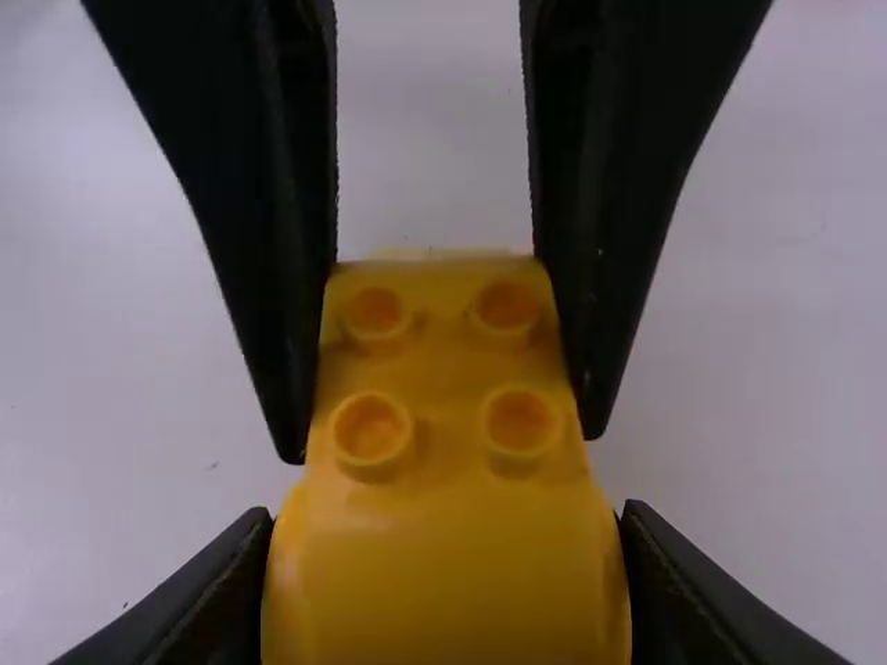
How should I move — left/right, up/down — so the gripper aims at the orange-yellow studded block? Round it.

left by 0 centimeters, then up by 2 centimeters

